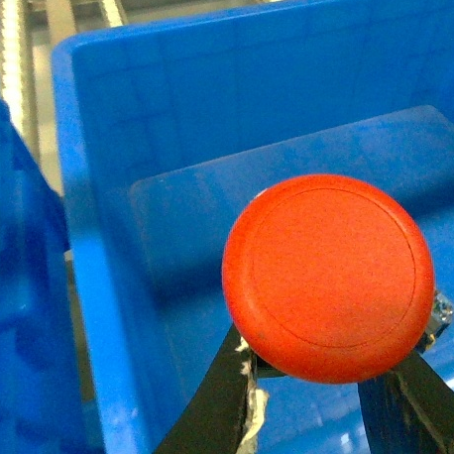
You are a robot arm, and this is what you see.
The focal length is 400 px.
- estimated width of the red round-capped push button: 1.4 inches
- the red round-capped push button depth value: 2.5 inches
